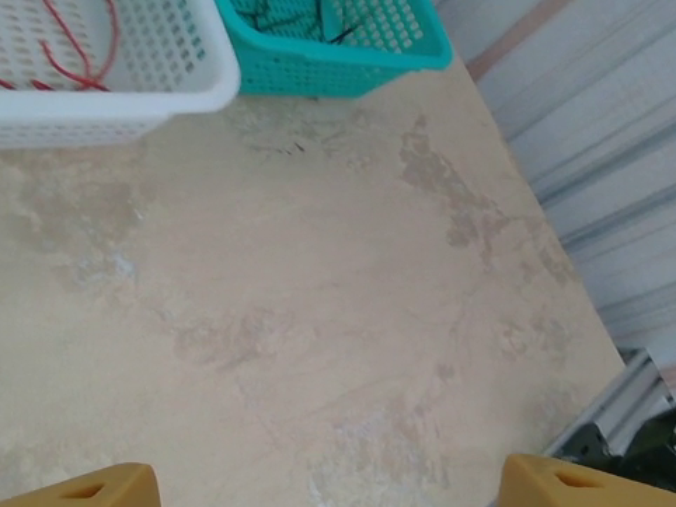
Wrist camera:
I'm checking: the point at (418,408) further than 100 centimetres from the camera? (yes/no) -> No.
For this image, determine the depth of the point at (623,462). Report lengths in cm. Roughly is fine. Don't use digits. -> Forty-six centimetres.
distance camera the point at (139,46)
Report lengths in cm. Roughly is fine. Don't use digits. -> Forty-one centimetres.
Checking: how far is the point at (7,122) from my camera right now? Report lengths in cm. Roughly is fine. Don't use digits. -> Twenty-seven centimetres.
